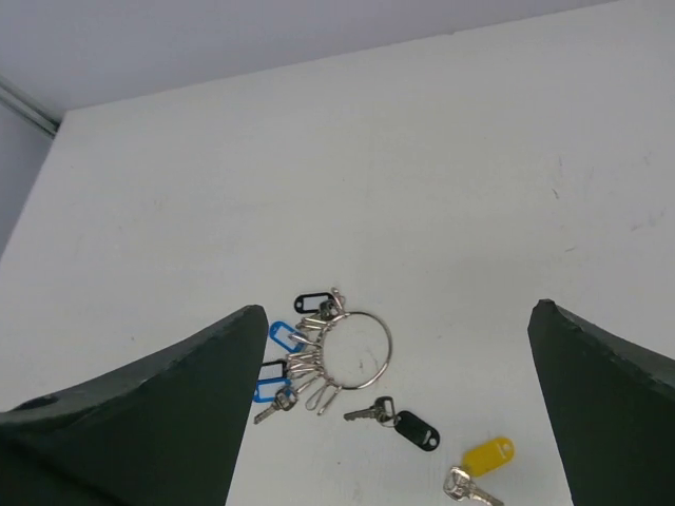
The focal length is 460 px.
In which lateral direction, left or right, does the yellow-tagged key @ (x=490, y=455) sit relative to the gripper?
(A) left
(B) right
B
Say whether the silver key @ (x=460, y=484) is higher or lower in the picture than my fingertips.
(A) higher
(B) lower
B
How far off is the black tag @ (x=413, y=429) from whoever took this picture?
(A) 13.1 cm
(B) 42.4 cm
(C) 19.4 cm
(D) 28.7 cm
B
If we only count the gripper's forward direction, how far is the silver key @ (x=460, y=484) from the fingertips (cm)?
1.8 cm
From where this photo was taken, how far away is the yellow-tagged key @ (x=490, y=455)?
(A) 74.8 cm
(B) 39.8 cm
B
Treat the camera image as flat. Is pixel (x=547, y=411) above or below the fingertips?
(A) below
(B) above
A
